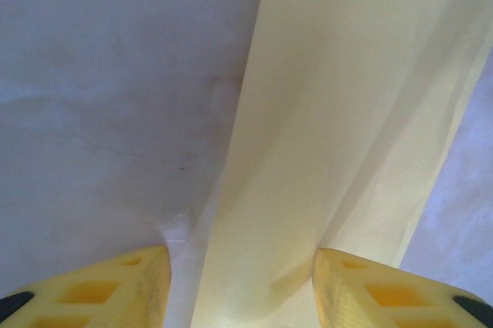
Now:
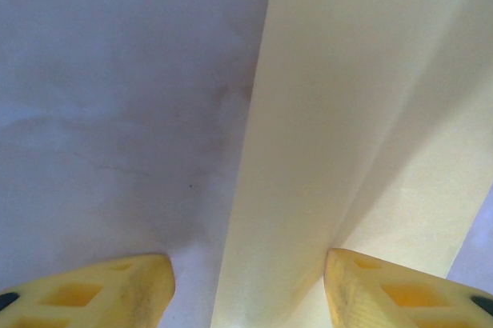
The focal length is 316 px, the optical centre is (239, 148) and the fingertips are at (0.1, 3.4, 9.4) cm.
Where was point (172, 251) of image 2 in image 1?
[164, 234]
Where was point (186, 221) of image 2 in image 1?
[177, 203]
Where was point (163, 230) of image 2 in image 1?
[156, 212]
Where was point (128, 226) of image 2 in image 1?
[122, 207]
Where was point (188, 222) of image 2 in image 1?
[179, 205]
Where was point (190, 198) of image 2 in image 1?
[181, 181]
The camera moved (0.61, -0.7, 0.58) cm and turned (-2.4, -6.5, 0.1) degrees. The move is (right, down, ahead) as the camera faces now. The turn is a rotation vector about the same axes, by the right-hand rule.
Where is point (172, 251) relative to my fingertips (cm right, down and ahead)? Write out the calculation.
Match in image 1: (164, 234)
Lens distortion: small
With the camera's turn undone = (164, 234) rotated by (2.4, 6.5, -0.1) degrees = (202, 218)
Shift in y = 218 - 251 = -33 px
Pixels from centre = 218 - 148 = 70 px
Depth = (focal length · move down - pixels from centre · move ahead) / shift = (316 · (-0.7) - 70 · 0.58) / (-33) = (-221.2 - 40.6) / (-33) = -261.8 / (-33) = 7.9 cm
Right of the camera = (x - centre x) · depth / focal length = (172 - 239) · 7.9 / 316 = -1.7 cm
Down from the camera = (y - centre y) · depth / focal length = (251 - 148) · 7.9 / 316 = 2.6 cm
Offset = (right, down, depth) - fingertips = (-1.7, 2.6, 7.9) - (0.1, 3.4, 9.4) = (-1.8, -0.8, -1.5) cm
If I closed now, would that point be between the fingertips? maybe
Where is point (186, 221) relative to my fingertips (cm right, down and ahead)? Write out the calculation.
Match in image 1: (177, 203)
Lens distortion: small
With the camera's turn undone = (177, 203) rotated by (2.4, 6.5, -0.1) degrees = (214, 189)
Shift in y = 189 - 221 = -32 px
Pixels from centre = 189 - 148 = 41 px
Depth = (focal length · move down - pixels from centre · move ahead) / shift = (316 · (-0.7) - 41 · 0.58) / (-32) = (-221.2 - 23.78) / (-32) = -244.98 / (-32) = 7.7 cm
Right of the camera = (x - centre x) · depth / focal length = (186 - 239) · 7.7 / 316 = -1.3 cm
Down from the camera = (y - centre y) · depth / focal length = (221 - 148) · 7.7 / 316 = 1.8 cm
Offset = (right, down, depth) - fingertips = (-1.3, 1.8, 7.7) - (0.1, 3.4, 9.4) = (-1.4, -1.6, -1.7) cm
If I closed now, would that point be between the fingertips? no
